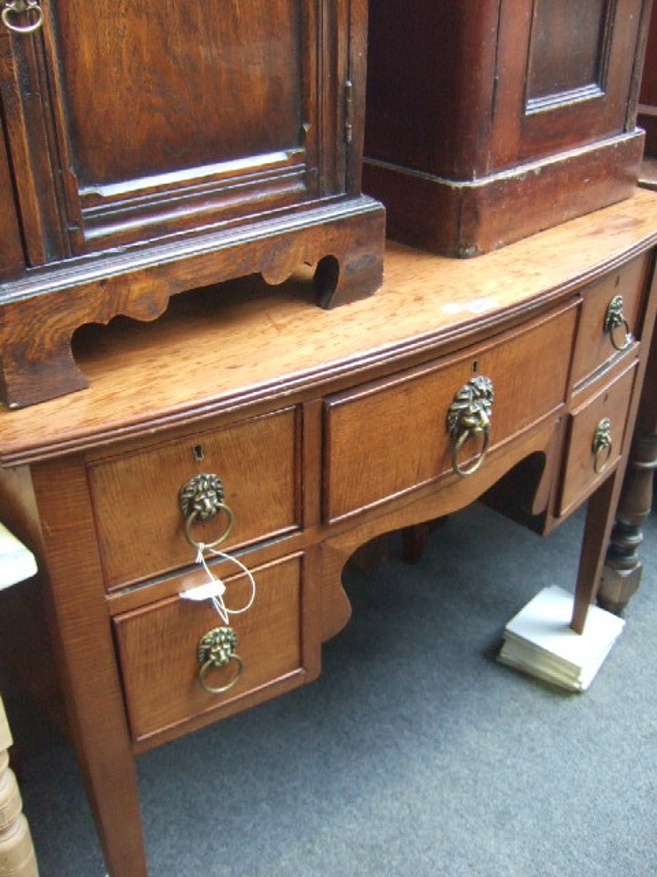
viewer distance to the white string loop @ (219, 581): 6 ft
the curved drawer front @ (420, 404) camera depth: 6 ft
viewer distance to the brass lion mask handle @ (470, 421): 6 ft
